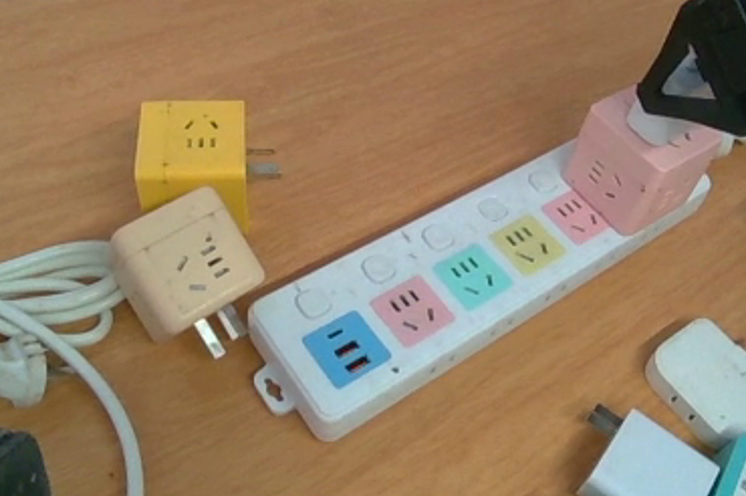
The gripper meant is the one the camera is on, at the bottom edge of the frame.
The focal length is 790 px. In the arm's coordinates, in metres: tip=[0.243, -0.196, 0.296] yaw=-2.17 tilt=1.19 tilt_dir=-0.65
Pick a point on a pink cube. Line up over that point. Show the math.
Pink cube: at (642, 164)
Where the gripper would land: below the picture
Offset right in the picture: about 0.151 m
Offset up in the picture: about 0.267 m
Picture right, in the arm's axes = (cos(yaw), sin(yaw)) = (cos(-2.17), sin(-2.17)) = (-0.564, -0.826)
Picture up, in the arm's axes = (-sin(yaw), cos(yaw)) = (0.826, -0.564)
Move = offset right * picture right + offset up * picture up = 0.151 * (-0.564, -0.826) + 0.267 * (0.826, -0.564) = (0.135, -0.275) m
New position = tip + move = (0.243, -0.196) + (0.135, -0.275) = (0.378, -0.471) m
Distance to move = sqrt(0.135^2 + (-0.275)^2) = 0.306 m
Lined up before moving (within 0.02 m)? 0.306 >= 0.02, so no
